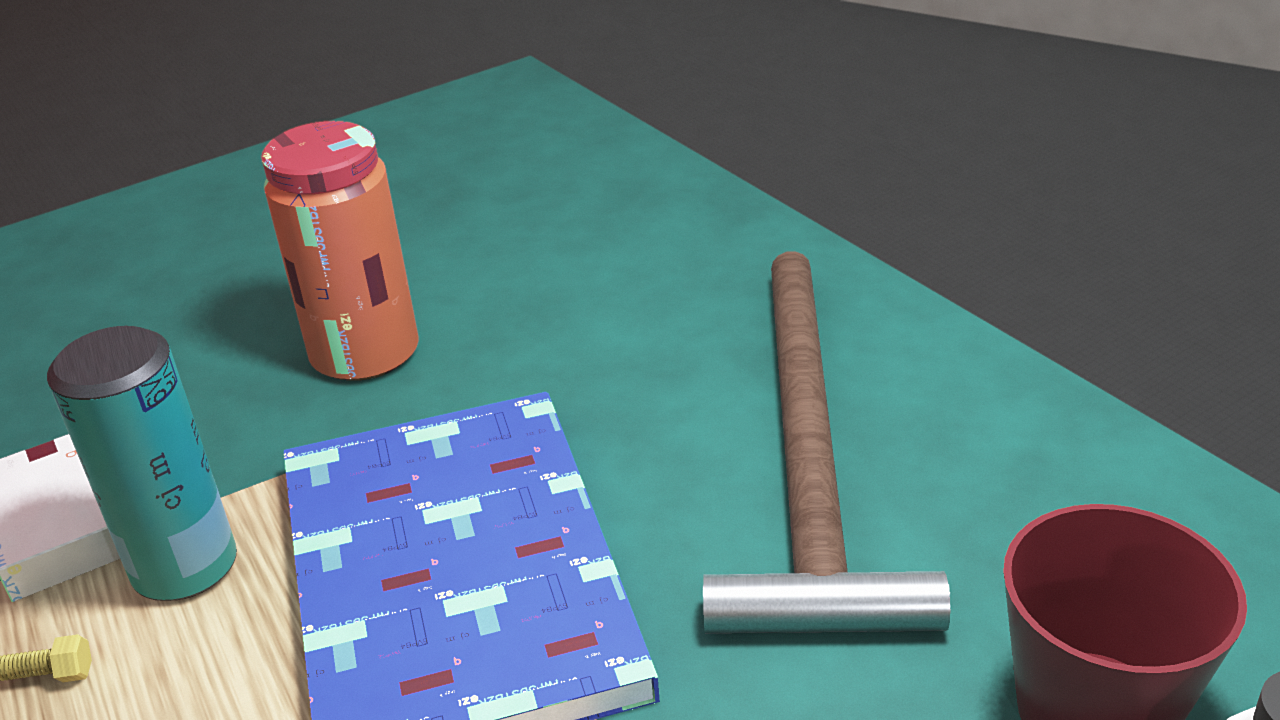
Operator: In three-dimensional space, how far apart are the bolt @ (54, 661) and the hammer @ (816, 511) in cm?
Robot: 36.0
Operator: Give the depth of the hammer @ (816, 511) relative to the camera. In cm, please.
Robot: 63.2
Operator: Looking at this photo, what's the depth of point (1219, 562) in cm?
Robot: 52.0
Operator: What distance is there between the jar @ (340, 249) and the can @ (144, 460) in cm?
Robot: 18.1
